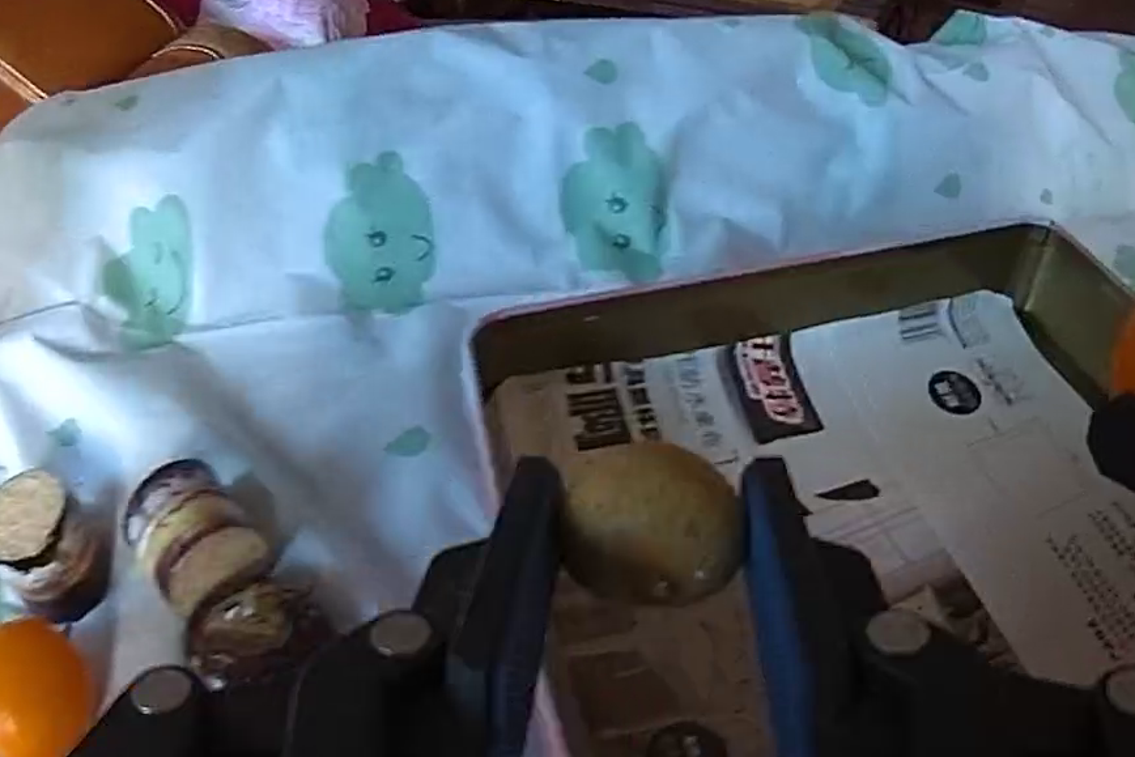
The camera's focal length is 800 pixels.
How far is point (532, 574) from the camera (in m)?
0.09
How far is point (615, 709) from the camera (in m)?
0.17
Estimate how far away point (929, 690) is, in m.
0.07
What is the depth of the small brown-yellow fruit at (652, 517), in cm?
11.3
